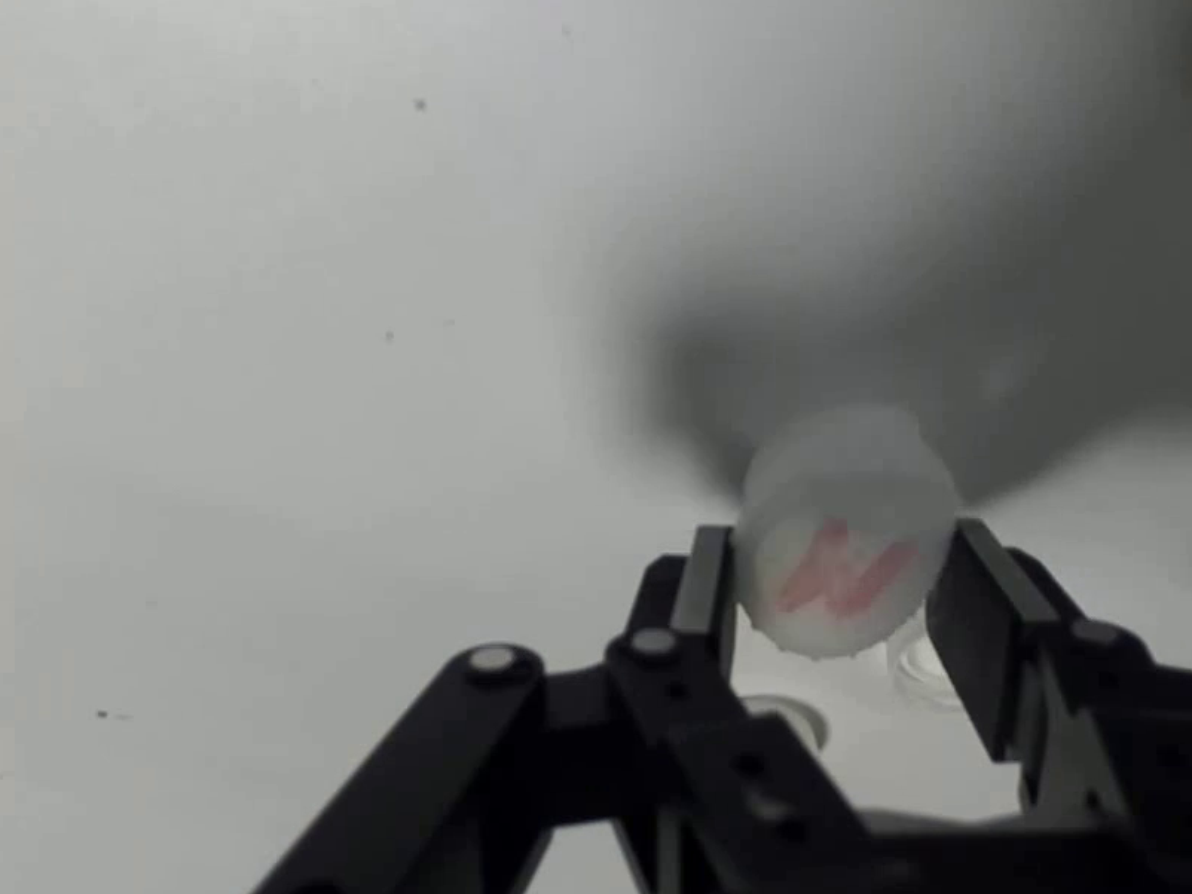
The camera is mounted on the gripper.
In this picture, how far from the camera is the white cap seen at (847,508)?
15.6 cm
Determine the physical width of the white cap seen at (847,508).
3.5 cm
